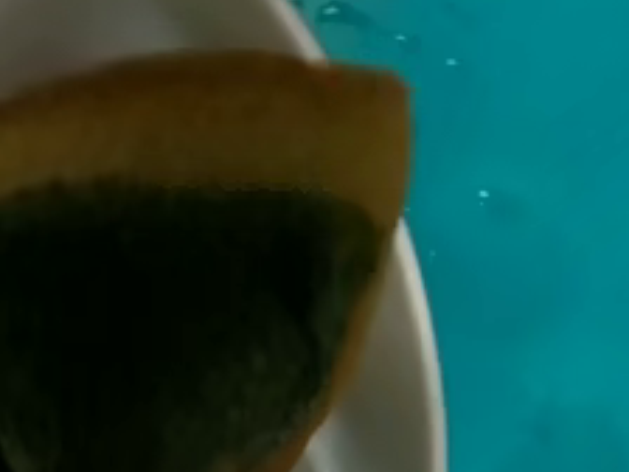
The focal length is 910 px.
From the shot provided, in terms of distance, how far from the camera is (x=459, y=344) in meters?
0.12

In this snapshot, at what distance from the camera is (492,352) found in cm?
12.6

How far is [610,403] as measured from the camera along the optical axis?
0.436 ft

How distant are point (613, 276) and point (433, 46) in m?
0.04

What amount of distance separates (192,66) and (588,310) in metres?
0.06

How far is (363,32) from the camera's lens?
0.11 metres

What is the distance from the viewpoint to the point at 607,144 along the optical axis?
0.397ft

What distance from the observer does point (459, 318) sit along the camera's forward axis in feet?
0.40

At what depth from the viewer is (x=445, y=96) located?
11.3cm

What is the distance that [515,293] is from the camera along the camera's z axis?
0.407ft

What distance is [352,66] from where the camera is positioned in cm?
10.7

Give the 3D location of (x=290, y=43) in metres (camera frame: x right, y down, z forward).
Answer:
(-0.003, -0.021, 0.100)

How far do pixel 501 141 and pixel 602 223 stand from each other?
0.02 metres

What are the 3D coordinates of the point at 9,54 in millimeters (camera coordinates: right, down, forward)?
(-32, -19, 93)

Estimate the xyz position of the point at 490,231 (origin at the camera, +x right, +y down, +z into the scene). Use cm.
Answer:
(2.1, -0.1, 12.0)
